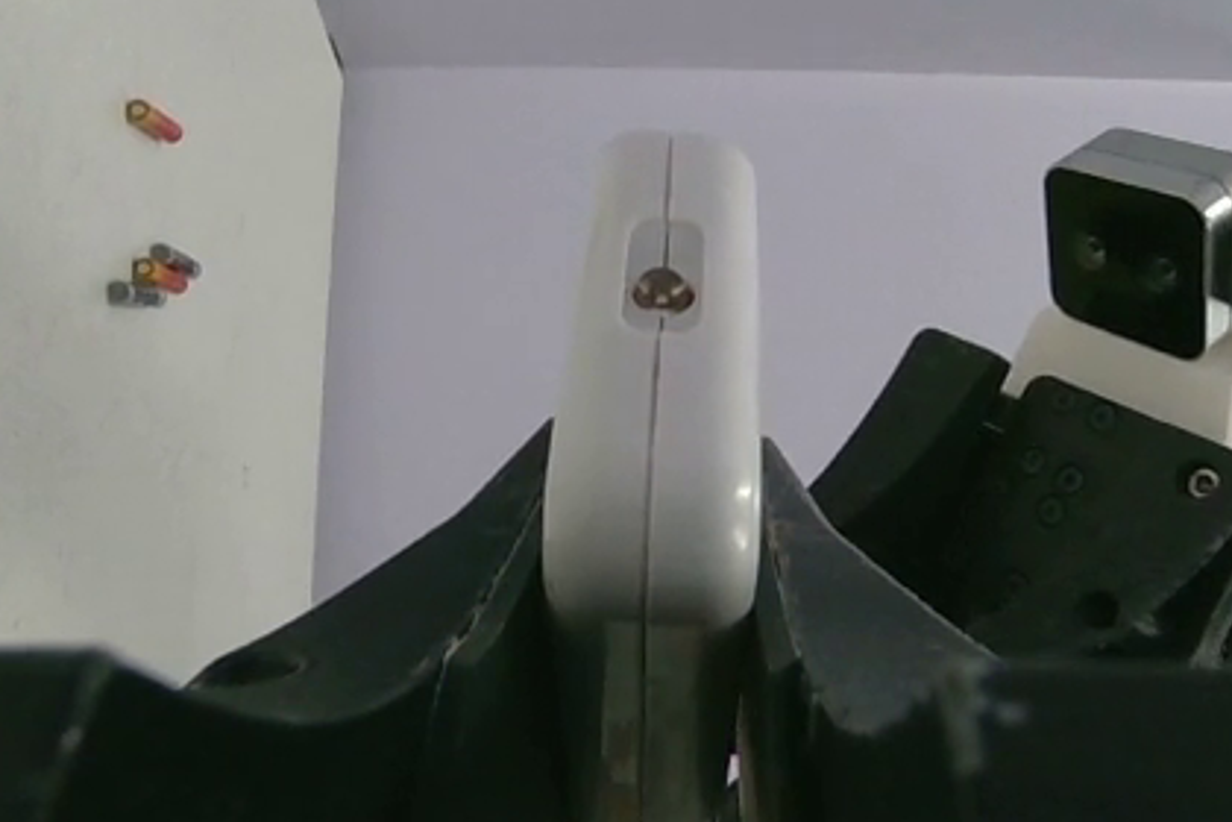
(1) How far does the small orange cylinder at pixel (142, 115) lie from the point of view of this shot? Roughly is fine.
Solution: 0.50 meters
